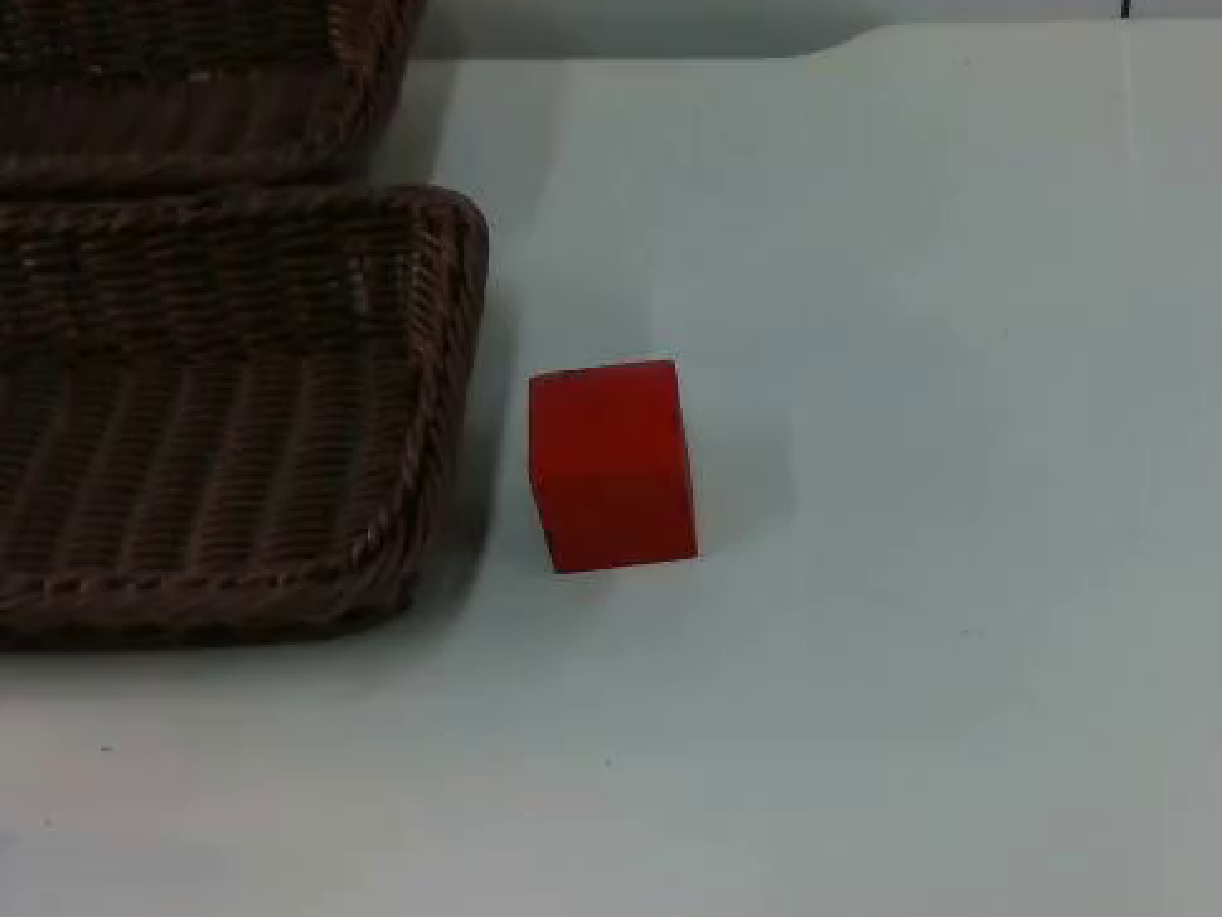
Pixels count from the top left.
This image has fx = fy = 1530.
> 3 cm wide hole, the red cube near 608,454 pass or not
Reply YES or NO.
NO
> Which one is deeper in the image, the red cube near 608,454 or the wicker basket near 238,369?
the wicker basket
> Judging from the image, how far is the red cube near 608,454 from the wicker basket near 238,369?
18.0 cm
